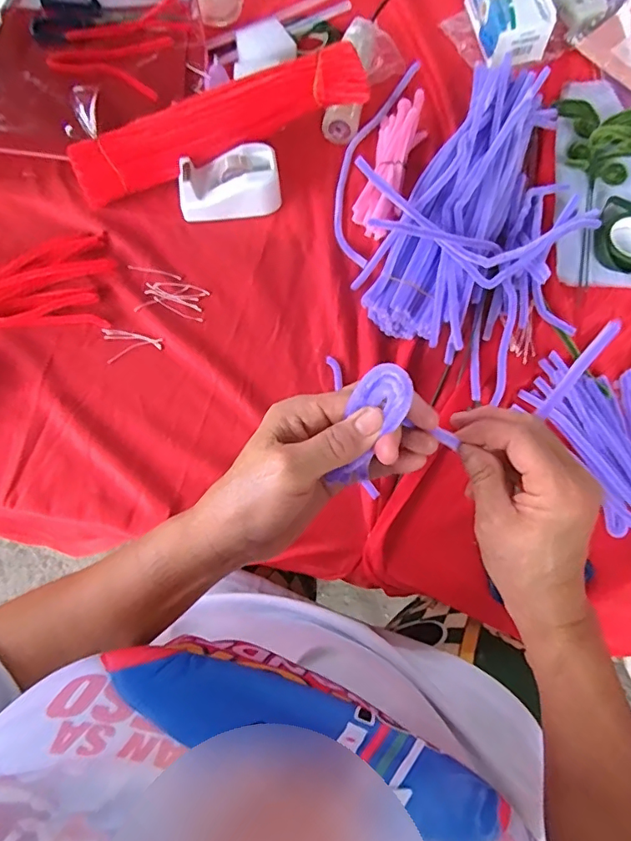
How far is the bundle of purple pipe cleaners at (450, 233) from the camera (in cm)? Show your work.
Edges: (479, 67), (479, 401)
True span ≈ 32.2 cm
Span in pixels = 401 - 67 = 334 px
Focal length ≈ 500 px
Depth = focal length × true span / span in pixels = 500 × 32.2 / 334 = 48.2 cm
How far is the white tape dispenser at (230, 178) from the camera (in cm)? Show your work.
Edges: (178, 182), (280, 182)
True span ≈ 10.3 cm
Span in pixels = 280 - 178 = 102 px
Depth = focal length × true span / span in pixels = 500 × 10.3 / 102 = 50.5 cm
